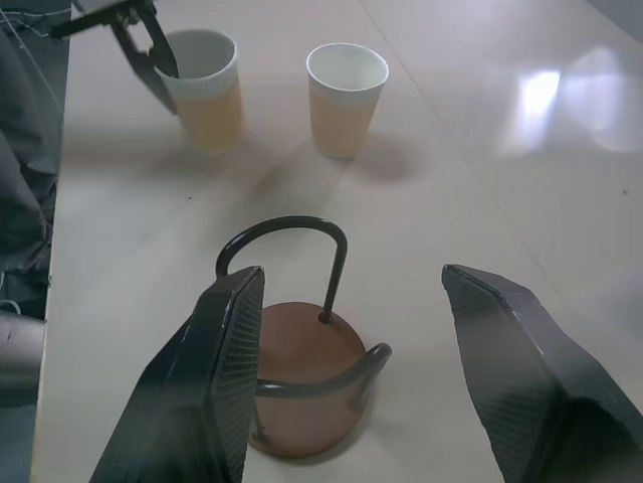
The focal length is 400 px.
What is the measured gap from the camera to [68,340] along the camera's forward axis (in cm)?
27.8

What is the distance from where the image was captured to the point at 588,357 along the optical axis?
0.213ft

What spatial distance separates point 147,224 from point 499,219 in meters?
0.32

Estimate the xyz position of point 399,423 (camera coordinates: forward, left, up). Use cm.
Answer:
(25.9, -5.4, -12.0)

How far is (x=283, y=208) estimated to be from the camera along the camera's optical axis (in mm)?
360

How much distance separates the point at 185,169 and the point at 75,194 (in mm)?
97

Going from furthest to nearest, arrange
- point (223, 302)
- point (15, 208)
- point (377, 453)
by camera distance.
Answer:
point (15, 208), point (377, 453), point (223, 302)

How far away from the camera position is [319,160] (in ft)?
1.30

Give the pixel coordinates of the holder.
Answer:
[302,373]

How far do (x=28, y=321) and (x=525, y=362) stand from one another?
440mm

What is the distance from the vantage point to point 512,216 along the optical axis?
37.3 centimetres

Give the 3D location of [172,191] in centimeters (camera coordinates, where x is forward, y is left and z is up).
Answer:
(35.9, 13.1, 4.5)

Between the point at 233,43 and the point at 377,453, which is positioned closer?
the point at 377,453

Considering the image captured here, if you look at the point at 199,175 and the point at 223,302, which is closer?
the point at 223,302

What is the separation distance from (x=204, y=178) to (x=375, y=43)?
1.044ft

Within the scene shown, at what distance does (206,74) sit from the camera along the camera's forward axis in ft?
1.24

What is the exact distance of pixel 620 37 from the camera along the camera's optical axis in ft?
1.97

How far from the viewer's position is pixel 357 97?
33.7cm
